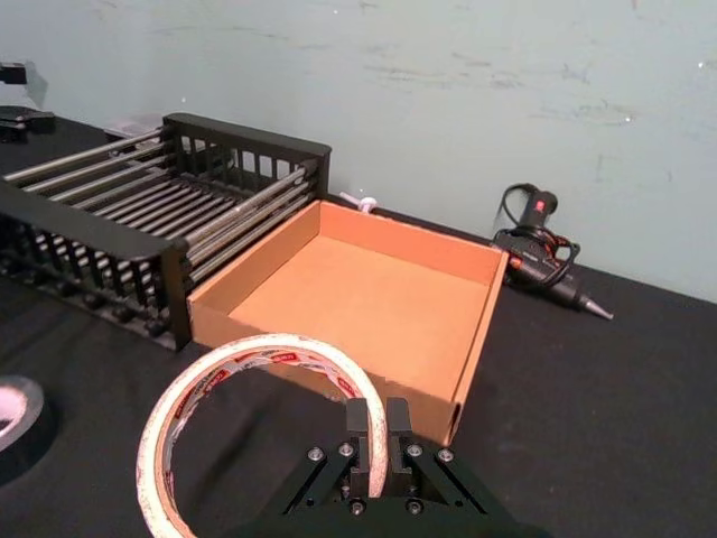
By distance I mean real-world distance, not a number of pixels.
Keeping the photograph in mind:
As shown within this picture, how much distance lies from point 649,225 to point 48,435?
1.725ft

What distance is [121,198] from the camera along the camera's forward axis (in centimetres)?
48.5

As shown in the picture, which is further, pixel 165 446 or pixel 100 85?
pixel 100 85

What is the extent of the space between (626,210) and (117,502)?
0.487m

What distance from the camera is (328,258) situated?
447mm

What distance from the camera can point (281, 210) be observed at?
16.70 inches

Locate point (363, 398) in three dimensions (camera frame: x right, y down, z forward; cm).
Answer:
(0.1, 4.8, 17.1)

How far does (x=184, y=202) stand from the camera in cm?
50.2

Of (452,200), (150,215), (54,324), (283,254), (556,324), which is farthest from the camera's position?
(452,200)

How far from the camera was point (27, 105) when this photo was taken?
2.666ft

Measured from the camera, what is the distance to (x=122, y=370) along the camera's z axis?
0.302 metres

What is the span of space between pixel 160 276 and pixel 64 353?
101 mm

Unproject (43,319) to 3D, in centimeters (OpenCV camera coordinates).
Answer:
(-24.6, 3.4, 33.8)

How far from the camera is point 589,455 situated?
0.902 feet

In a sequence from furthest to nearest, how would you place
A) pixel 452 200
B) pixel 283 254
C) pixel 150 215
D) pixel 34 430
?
1. pixel 452 200
2. pixel 150 215
3. pixel 283 254
4. pixel 34 430

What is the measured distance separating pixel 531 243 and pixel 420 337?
155 millimetres

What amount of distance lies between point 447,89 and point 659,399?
34.7cm

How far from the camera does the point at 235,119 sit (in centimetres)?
60.9

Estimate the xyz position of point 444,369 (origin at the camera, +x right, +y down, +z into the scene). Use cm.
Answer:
(6.2, 7.0, 33.0)

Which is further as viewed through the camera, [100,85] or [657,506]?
[100,85]

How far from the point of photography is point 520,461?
0.268 m

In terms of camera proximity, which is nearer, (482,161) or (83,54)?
(482,161)

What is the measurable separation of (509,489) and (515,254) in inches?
8.92
